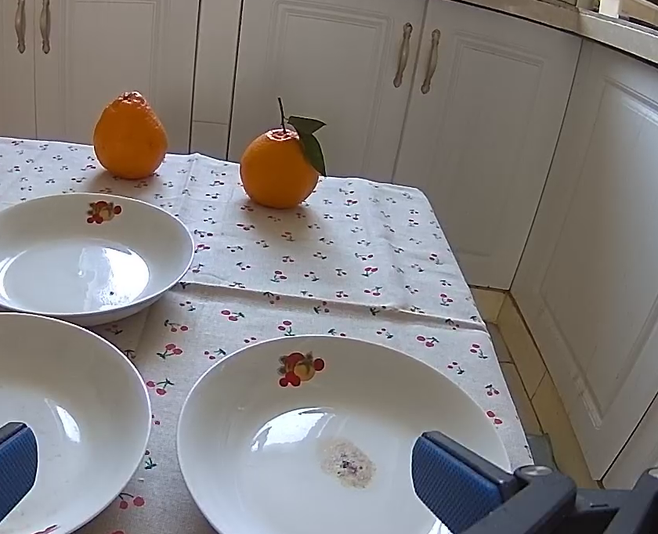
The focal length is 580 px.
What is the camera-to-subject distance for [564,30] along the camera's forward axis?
1156mm

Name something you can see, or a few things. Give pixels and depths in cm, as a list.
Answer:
- desk [348, 247]: 56.6 cm

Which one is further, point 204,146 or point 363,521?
point 204,146

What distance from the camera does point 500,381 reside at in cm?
42.5

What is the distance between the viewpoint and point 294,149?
57.7cm

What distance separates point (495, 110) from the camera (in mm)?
1255

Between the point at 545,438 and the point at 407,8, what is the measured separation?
0.947 metres

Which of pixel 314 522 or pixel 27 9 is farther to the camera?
pixel 27 9

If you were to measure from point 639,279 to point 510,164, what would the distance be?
0.480 metres

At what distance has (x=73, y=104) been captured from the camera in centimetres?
119.8

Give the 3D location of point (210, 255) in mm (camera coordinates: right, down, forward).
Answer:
(-103, -10, 502)

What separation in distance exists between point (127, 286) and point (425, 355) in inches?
9.17

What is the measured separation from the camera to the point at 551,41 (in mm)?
1176

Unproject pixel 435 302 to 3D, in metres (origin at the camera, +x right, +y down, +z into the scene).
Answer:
(0.095, 0.030, 0.509)

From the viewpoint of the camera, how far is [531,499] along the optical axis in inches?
3.20

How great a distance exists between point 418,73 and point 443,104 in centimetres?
9.0

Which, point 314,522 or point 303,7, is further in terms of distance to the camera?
point 303,7

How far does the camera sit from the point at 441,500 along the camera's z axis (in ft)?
0.379
